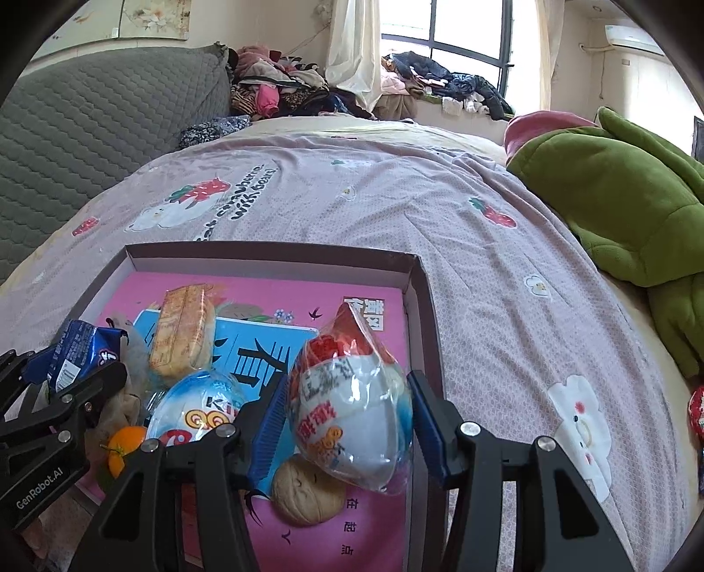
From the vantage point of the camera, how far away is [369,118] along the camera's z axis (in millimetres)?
1582

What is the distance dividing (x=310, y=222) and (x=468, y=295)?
179mm

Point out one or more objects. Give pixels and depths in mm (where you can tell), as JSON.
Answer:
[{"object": "walnut", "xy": [308, 495], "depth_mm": 90}, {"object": "small orange", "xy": [126, 445]}, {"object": "wrapped egg toy", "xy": [352, 405], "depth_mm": 87}]

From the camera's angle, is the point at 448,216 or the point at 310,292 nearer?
the point at 310,292

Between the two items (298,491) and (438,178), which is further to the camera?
(438,178)

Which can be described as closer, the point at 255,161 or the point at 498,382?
the point at 498,382

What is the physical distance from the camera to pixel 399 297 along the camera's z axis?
0.204 meters

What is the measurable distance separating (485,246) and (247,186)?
336 mm

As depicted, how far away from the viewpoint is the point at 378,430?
85 millimetres

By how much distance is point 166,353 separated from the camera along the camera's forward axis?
0.426ft

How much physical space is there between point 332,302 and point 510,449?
155mm

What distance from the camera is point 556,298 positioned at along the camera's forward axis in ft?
0.693

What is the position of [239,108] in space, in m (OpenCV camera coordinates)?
(-0.620, -1.122, 1.119)

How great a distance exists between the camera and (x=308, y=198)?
328 mm

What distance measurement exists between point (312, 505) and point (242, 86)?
1.862m

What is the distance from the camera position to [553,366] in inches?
6.26

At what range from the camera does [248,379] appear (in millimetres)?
154

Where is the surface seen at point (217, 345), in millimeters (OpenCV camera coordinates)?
(-91, 26, 169)
